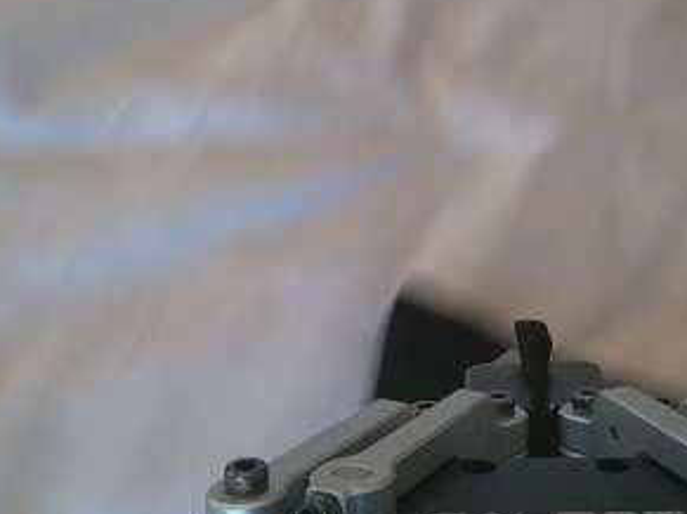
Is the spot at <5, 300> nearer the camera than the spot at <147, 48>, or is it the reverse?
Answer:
The spot at <5, 300>.
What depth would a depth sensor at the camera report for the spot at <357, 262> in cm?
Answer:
39.0cm.
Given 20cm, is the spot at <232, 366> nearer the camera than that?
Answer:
No.
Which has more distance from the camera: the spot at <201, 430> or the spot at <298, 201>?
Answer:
The spot at <298, 201>.
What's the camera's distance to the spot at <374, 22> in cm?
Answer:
52.7cm.
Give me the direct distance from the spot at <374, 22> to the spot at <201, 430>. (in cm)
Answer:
28.9cm.
